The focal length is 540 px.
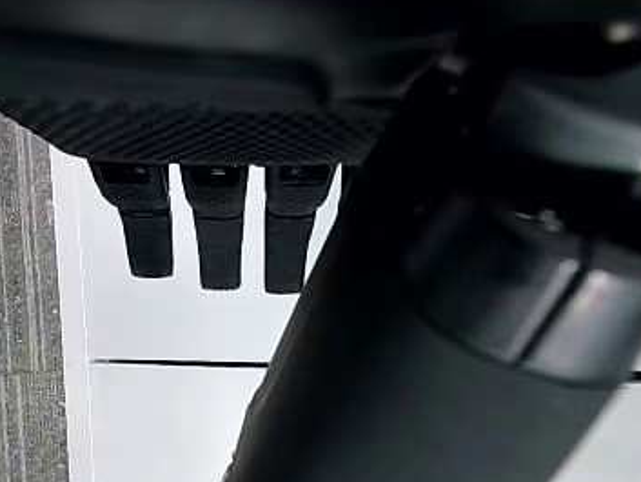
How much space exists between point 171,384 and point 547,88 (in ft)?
1.238

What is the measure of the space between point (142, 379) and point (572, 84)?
42.3 cm

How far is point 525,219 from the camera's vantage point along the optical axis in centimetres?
3.8

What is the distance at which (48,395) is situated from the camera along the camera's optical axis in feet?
1.817

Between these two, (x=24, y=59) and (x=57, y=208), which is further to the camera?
(x=57, y=208)

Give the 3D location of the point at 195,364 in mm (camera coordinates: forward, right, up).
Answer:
(366, -87, -86)

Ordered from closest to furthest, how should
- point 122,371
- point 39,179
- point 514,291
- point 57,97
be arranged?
1. point 514,291
2. point 57,97
3. point 122,371
4. point 39,179

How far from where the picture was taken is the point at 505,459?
44mm

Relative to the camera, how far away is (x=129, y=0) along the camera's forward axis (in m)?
0.044

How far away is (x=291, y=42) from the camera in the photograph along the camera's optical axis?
0.162 ft

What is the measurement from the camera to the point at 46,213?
586 mm

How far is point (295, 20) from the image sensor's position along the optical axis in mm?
47

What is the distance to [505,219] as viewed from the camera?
38 millimetres

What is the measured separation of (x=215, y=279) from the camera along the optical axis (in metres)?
0.180

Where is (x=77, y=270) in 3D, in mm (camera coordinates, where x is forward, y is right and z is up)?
(550, -256, -28)

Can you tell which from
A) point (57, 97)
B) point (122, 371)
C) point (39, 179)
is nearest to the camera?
point (57, 97)

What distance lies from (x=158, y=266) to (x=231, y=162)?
0.085 meters

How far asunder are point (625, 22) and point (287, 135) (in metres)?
0.041

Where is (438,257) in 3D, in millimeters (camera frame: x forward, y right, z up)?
(39, 8, -1)

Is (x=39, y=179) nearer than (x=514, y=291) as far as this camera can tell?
No

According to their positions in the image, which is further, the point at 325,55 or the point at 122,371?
the point at 122,371

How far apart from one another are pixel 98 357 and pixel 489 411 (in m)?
0.508
